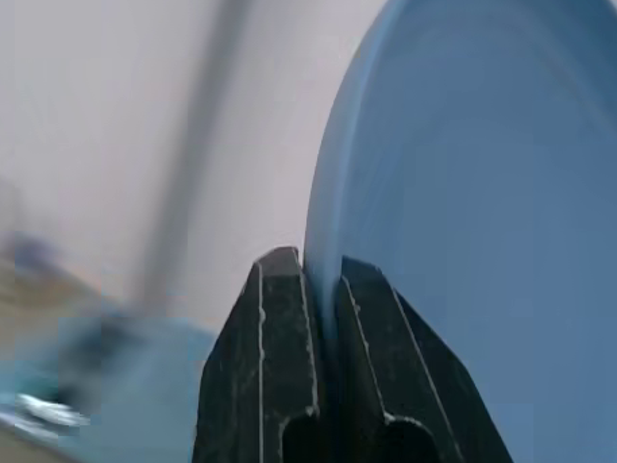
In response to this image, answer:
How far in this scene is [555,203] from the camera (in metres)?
0.171

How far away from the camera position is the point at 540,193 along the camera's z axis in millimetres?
165

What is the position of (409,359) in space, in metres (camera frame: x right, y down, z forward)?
(0.012, 0.016, 0.068)

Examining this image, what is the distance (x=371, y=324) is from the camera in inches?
2.81

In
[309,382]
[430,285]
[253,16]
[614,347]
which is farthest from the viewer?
[253,16]

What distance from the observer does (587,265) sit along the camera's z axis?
182 millimetres

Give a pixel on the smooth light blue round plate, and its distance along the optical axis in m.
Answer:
(519, 209), 0.158 m

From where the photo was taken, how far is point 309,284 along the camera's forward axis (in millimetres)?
82

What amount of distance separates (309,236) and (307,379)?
0.091 feet

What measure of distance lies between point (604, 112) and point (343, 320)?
15.6 centimetres

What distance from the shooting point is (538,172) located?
165 mm

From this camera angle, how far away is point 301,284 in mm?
78

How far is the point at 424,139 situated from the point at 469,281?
0.126 ft

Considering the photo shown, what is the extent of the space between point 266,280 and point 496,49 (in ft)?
0.354

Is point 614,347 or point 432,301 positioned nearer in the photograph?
point 432,301

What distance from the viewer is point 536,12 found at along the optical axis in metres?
0.159

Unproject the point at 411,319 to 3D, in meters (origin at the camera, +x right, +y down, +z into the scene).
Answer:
(0.014, 0.012, 0.073)

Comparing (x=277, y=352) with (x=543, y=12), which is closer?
(x=277, y=352)
